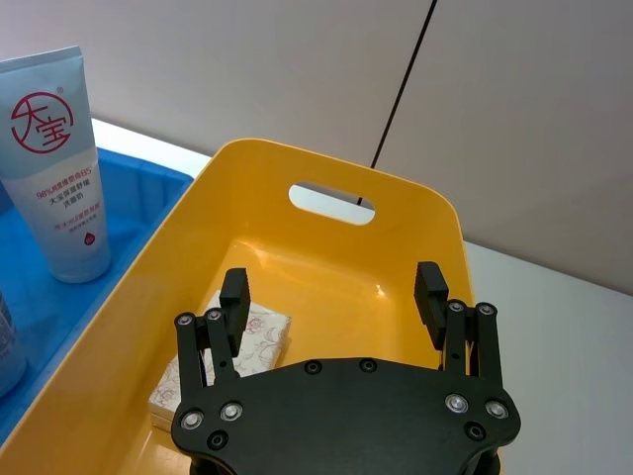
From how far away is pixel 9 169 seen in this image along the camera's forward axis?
0.231m

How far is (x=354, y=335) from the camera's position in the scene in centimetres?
34.1

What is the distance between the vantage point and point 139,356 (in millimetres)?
228

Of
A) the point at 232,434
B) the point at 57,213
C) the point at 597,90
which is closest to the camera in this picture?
the point at 232,434

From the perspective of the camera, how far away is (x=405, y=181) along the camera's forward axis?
0.296m

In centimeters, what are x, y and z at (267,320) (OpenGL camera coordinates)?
(-4.0, -6.6, -30.7)

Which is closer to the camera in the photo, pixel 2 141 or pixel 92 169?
pixel 2 141

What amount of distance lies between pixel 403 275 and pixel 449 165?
140 mm

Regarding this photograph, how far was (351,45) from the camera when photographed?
1.168 ft

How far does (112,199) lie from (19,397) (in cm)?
18.3

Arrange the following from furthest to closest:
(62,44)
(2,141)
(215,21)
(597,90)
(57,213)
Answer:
(62,44), (215,21), (597,90), (57,213), (2,141)

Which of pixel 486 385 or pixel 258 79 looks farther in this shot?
pixel 258 79

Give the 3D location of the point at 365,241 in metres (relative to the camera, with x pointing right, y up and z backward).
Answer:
(0.042, -0.005, -0.354)

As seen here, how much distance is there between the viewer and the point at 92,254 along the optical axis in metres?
0.309

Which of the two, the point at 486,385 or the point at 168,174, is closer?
the point at 486,385

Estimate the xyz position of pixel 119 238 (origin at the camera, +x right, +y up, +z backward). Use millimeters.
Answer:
(-187, -3, -362)

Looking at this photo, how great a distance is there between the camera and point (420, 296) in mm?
172

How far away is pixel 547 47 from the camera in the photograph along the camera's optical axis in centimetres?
31.9

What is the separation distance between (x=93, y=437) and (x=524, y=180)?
42.3 centimetres

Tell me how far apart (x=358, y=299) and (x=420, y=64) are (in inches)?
8.81

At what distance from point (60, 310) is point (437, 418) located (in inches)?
12.32

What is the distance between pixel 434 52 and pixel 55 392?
1.187 feet

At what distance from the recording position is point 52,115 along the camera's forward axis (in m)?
0.232
